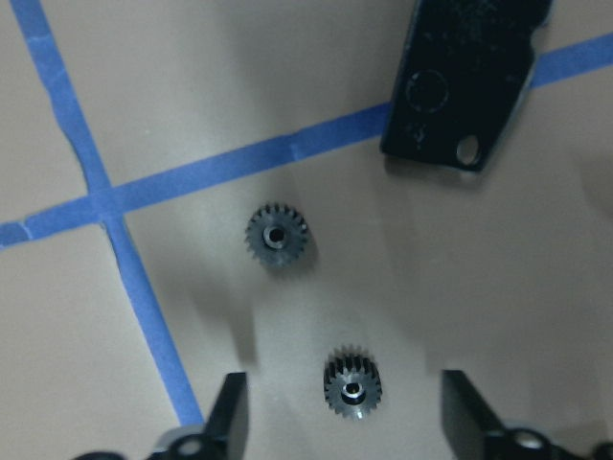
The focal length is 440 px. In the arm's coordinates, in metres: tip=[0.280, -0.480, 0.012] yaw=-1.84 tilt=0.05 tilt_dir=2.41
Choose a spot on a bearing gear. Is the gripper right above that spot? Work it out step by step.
Bearing gear: at (278, 230)
Where the gripper would land: (342, 381)
Error right in the picture ≈ -0.022 m
Error up in the picture ≈ 0.059 m
Picture right, in the arm's axes = (cos(yaw), sin(yaw)) = (cos(-1.84), sin(-1.84)) = (-0.266, -0.964)
Picture up, in the arm's axes = (-sin(yaw), cos(yaw)) = (0.964, -0.266)
Move = error right * picture right + error up * picture up = -0.022 * (-0.266, -0.964) + 0.059 * (0.964, -0.266) = (0.063, 0.006) m
Goal = tip + move = (0.280, -0.480) + (0.063, 0.006) = (0.343, -0.474) m
Length of the move = sqrt(0.063^2 + 0.006^2) = 0.063 m
Lined up (within 0.02 m)? 0.063 >= 0.02, so no
